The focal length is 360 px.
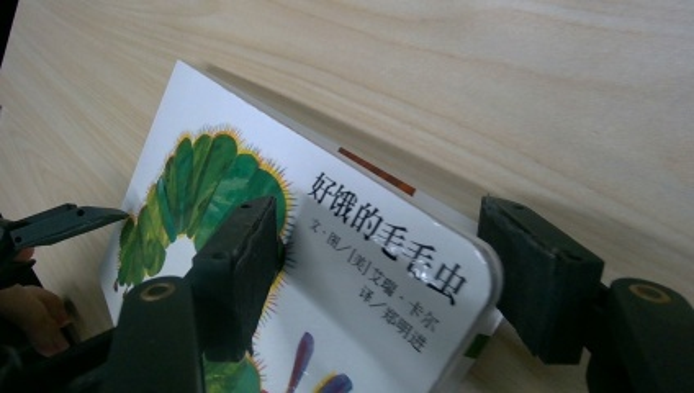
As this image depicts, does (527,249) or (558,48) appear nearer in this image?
(527,249)

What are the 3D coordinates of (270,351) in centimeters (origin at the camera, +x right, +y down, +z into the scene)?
(-2.6, 5.2, 12.0)

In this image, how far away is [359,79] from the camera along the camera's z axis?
0.14 metres

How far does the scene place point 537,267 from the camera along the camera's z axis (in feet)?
0.22

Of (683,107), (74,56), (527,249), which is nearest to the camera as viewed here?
(527,249)

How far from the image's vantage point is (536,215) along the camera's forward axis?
0.259 feet

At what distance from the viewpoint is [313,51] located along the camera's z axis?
0.15m

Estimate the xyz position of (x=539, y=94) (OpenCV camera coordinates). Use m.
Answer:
(0.059, -0.031, 0.108)

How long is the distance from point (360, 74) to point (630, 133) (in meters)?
0.09

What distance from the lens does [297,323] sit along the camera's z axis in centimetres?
11.5

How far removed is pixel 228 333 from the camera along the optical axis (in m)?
0.07

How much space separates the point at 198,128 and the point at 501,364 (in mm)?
146

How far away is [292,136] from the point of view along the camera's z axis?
0.346ft

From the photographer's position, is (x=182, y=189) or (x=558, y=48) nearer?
(x=558, y=48)

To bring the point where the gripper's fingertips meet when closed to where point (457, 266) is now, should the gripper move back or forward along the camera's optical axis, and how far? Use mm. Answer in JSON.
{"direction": "back", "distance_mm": 38}

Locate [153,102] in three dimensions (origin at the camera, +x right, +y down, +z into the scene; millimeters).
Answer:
(-116, -57, 213)

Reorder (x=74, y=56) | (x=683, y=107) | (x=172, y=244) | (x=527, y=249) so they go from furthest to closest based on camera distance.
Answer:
(x=74, y=56), (x=172, y=244), (x=683, y=107), (x=527, y=249)

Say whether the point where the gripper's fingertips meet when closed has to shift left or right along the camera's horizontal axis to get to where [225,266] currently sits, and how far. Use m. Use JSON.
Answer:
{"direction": "left", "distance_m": 0.032}

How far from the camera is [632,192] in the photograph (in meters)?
0.10

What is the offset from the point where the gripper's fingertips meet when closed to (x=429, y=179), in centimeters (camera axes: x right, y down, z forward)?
(2.0, -1.2, 1.1)

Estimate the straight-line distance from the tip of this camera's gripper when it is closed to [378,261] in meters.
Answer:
0.02

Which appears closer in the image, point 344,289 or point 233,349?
point 233,349

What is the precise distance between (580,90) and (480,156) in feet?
0.11

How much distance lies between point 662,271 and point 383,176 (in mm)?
83

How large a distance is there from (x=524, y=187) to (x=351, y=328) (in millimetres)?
67

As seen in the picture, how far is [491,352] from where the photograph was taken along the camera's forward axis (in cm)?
10.8

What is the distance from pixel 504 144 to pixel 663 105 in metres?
0.04
